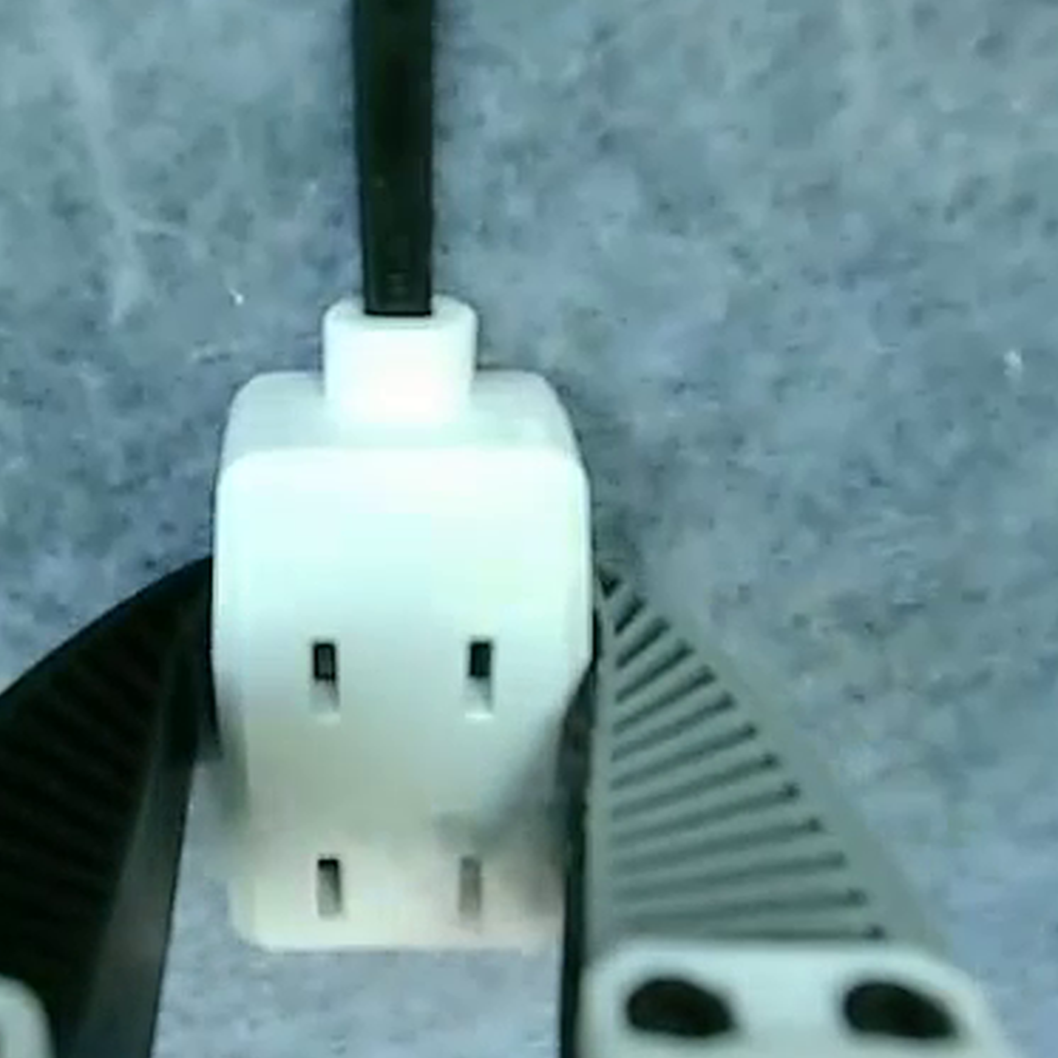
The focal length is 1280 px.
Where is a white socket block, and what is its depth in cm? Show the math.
Location: (401, 494)
Endpoints: (214, 622), (588, 622)
Span in pixels = 588 - 214 = 374 px
Actual span ≈ 3.1 cm
Depth = focal length × actual span / span in pixels = 1280 × 3.1 / 374 = 10.6 cm
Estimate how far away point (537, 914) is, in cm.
11.7
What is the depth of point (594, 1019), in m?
0.074
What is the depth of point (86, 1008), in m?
0.081
